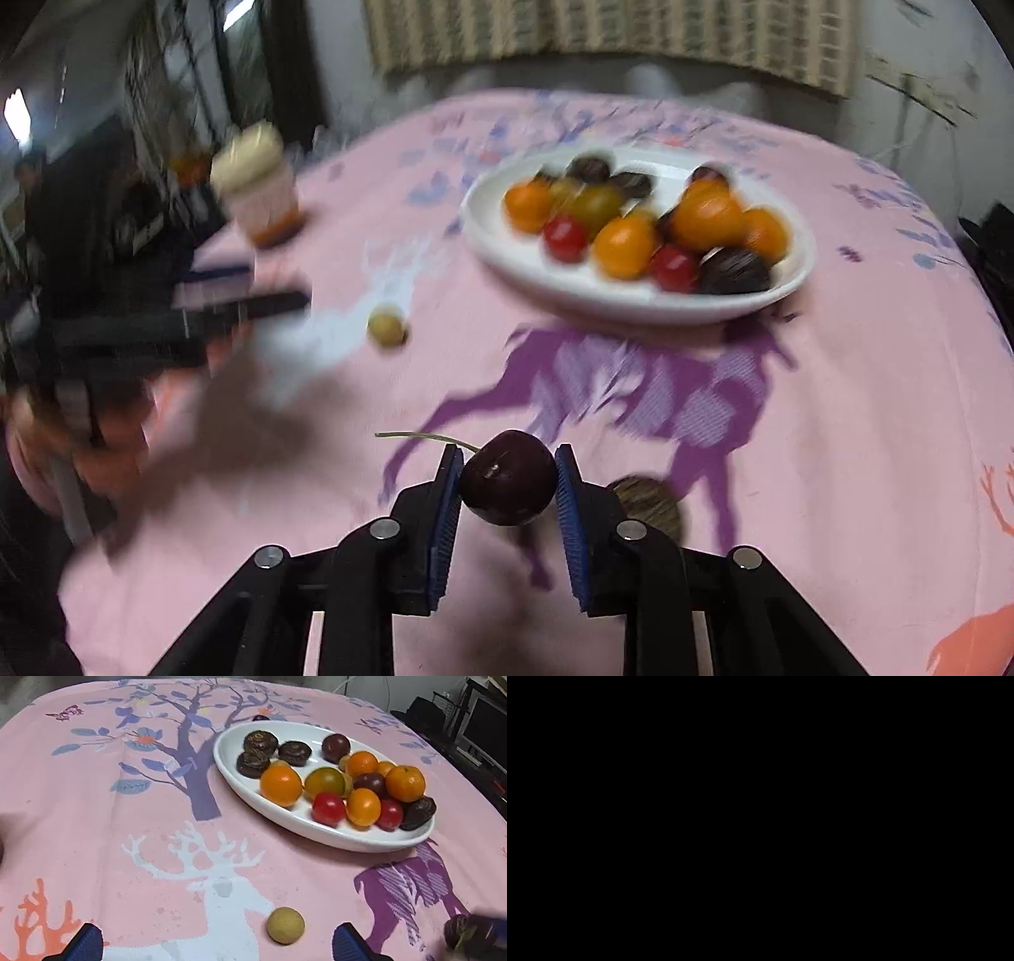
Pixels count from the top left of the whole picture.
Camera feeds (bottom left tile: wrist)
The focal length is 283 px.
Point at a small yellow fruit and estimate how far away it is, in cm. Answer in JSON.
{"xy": [285, 925], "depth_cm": 16.0}
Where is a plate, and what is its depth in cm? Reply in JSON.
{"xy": [335, 840], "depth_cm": 19.9}
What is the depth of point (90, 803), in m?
0.243
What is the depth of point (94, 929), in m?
0.101
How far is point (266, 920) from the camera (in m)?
0.169
